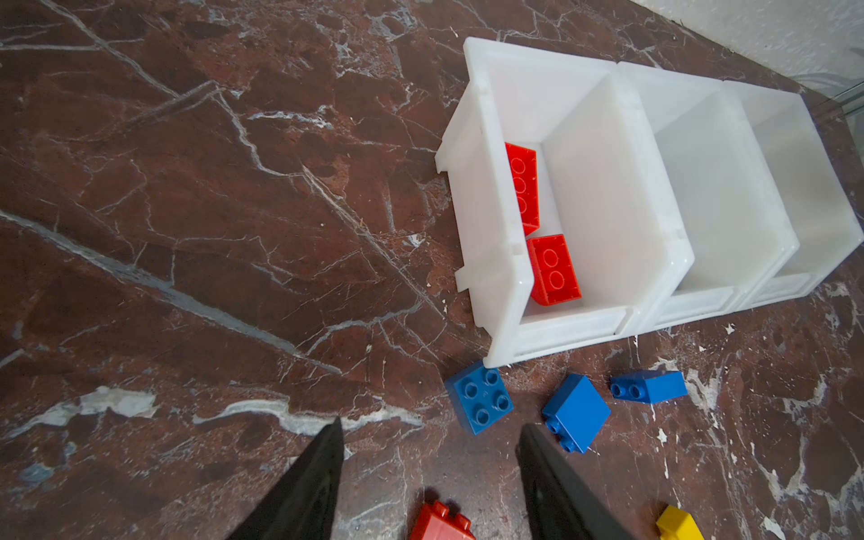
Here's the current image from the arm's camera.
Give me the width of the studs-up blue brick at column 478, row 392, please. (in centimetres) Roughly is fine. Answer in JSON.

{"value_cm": 3}

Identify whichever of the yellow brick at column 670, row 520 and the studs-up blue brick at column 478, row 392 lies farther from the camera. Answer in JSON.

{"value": "yellow brick"}

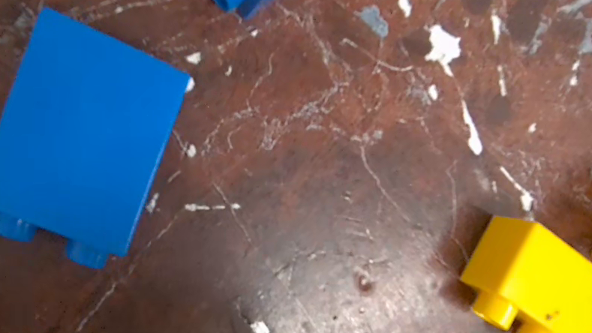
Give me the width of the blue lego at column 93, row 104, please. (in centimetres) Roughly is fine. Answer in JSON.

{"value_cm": 3}

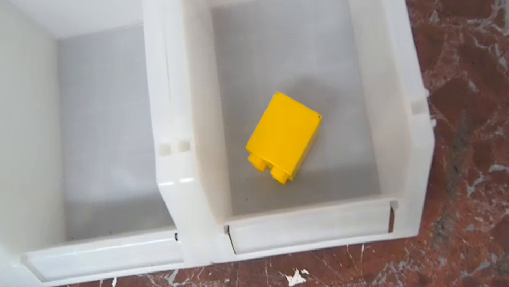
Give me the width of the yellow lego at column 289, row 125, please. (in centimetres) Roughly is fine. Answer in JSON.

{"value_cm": 3}

